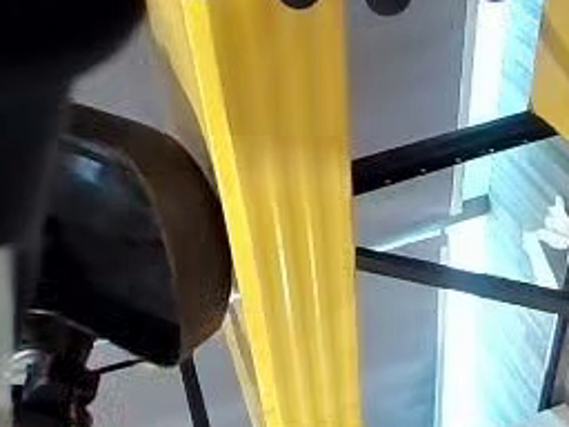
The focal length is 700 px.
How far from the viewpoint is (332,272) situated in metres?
0.34

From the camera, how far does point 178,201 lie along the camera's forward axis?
1.248 ft

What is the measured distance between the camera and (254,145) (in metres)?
0.28

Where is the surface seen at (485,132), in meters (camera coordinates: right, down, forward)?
(0.267, -0.108, 0.914)

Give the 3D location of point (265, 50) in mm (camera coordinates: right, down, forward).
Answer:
(-7, -59, 246)

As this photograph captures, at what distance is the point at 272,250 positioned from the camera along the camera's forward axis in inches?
12.57

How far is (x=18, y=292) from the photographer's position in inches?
3.84

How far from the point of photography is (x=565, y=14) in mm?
803

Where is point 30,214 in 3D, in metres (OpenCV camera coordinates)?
(-0.030, 0.000, 0.083)

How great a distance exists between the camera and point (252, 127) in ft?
0.88

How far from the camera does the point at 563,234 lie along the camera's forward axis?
124.8cm

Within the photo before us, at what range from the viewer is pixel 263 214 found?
30.3cm
